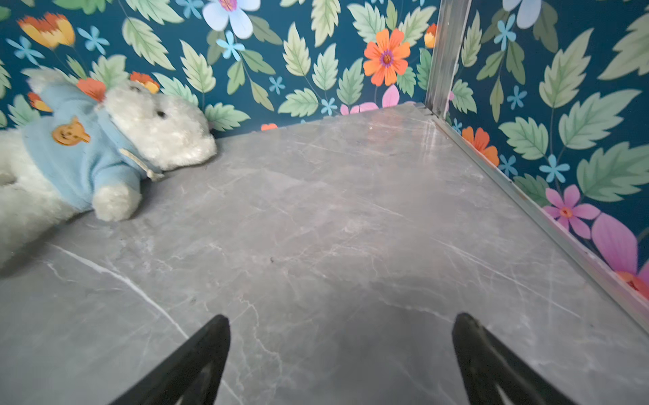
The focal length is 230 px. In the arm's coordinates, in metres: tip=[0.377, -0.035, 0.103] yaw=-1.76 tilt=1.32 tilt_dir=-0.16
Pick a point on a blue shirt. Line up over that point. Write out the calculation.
Blue shirt: at (87, 155)
Spot straight below the gripper: (350, 384)
Error right in the picture: about -0.300 m
Error up in the picture: about 0.194 m
Picture right, in the arm's axes = (cos(yaw), sin(yaw)) = (cos(-1.76), sin(-1.76)) = (-0.188, -0.982)
Picture up, in the arm's axes = (-sin(yaw), cos(yaw)) = (0.982, -0.188)
Move = error right * picture right + error up * picture up = -0.300 * (-0.188, -0.982) + 0.194 * (0.982, -0.188) = (0.247, 0.258) m
New position = tip + move = (0.377, -0.035) + (0.247, 0.258) = (0.624, 0.223) m
Distance to move = sqrt(0.247^2 + 0.258^2) = 0.357 m
Lined up already (within 0.02 m)? 0.357 >= 0.02, so no
